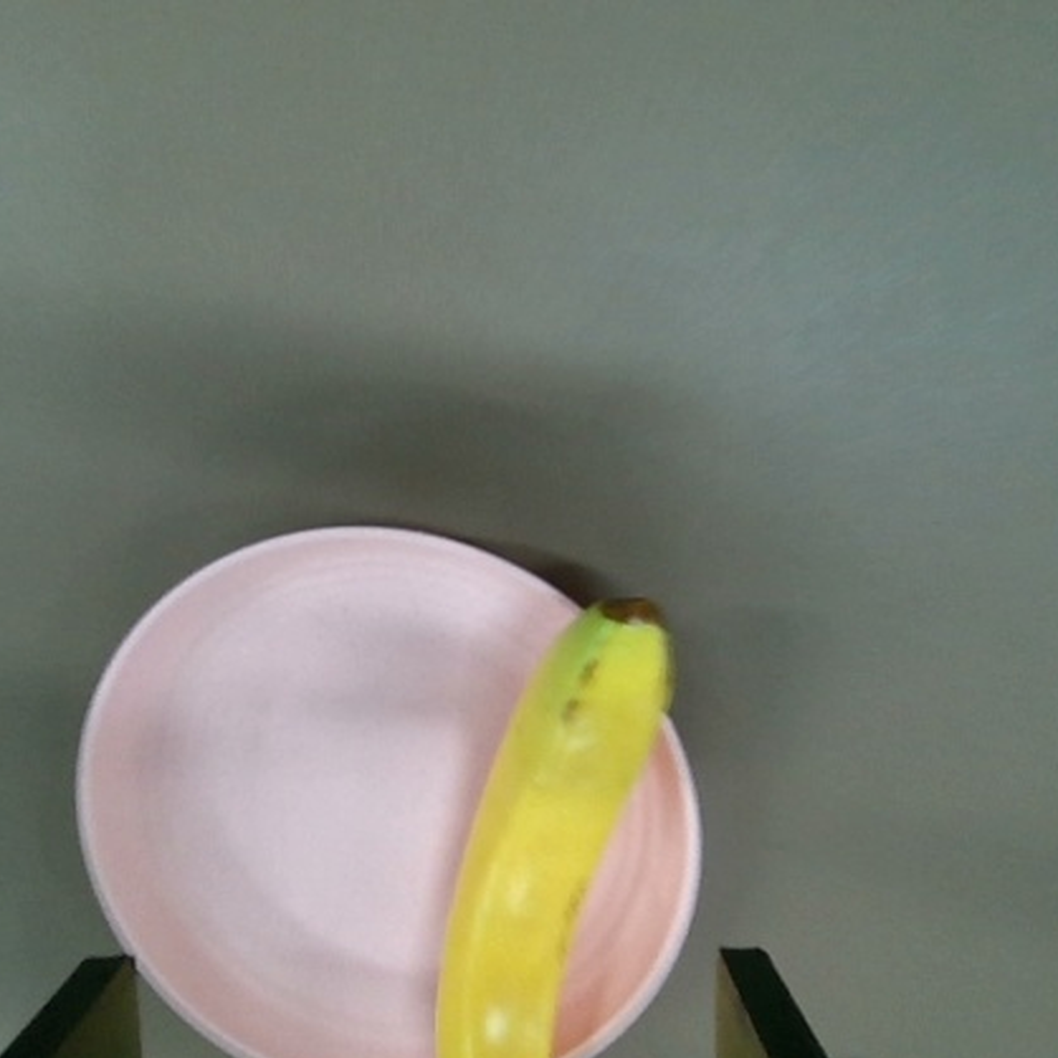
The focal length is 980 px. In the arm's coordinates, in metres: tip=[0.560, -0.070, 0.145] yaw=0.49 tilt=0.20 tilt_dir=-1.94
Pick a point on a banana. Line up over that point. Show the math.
Banana: pixel (591, 709)
Going straight down, the gripper lands at: (499, 755)
Offset right in the image ≈ 0.024 m
Offset up in the image ≈ 0.019 m
Image right, in the arm's axes = (cos(yaw), sin(yaw)) = (cos(0.49), sin(0.49)) = (0.882, 0.471)
Image up, in the arm's axes = (-sin(yaw), cos(yaw)) = (-0.471, 0.882)
Move = offset right · image right + offset up · image up = 0.024 · (0.882, 0.471) + 0.019 · (-0.471, 0.882) = (0.012, 0.028) m
Goal = tip + move = (0.560, -0.070) + (0.012, 0.028) = (0.572, -0.042) m
Distance to move = √(0.012² + 0.028²) = 0.030 m
Lined up before the move (within 0.02 m)? 0.030 ≥ 0.02, so no
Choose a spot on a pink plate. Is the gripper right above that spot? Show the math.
Pink plate: pixel (297, 722)
Going straight down, the gripper lands at: (499, 755)
Offset right in the image ≈ -0.072 m
Offset up in the image ≈ -0.012 m, after correcting for the viewing angle (in raw pixels, the point is above the landing spot)
Image right, in the arm's axes = (cos(yaw), sin(yaw)) = (cos(0.49), sin(0.49)) = (0.882, 0.471)
Image up, in the arm's axes = (-sin(yaw), cos(yaw)) = (-0.471, 0.882)
Move = offset right · image right + offset up · image up = -0.072 · (0.882, 0.471) + (-0.012) · (-0.471, 0.882) = (-0.058, -0.044) m
Goal = tip + move = (0.560, -0.070) + (-0.058, -0.044) = (0.502, -0.114) m
Distance to move = √((-0.058)² + (-0.044)²) = 0.073 m
Lined up (within 0.02 m)? 0.073 ≥ 0.02, so no
